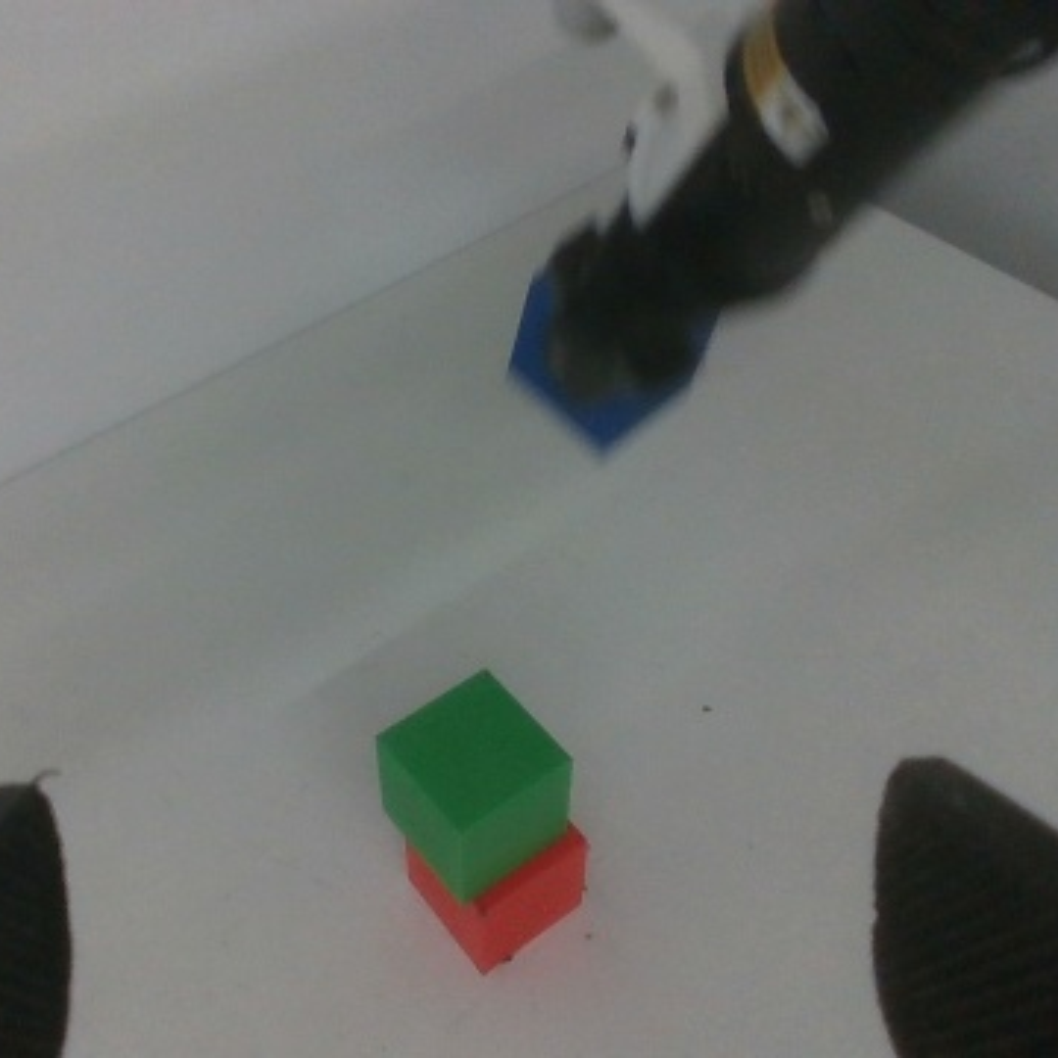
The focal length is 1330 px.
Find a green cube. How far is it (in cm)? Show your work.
Location: (474, 765)
Edge pixels: (420, 708), (531, 856)
Span in pixels = sqrt((531 - 420)**2 + (856 - 708)**2) = 185 px
Physical span ~ 6.7 cm
Distance = focal length * physical span / span in pixels = 1330 * 6.7 / 185 = 48.2 cm
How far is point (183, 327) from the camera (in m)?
0.73
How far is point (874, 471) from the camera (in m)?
0.67
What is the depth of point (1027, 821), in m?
0.10
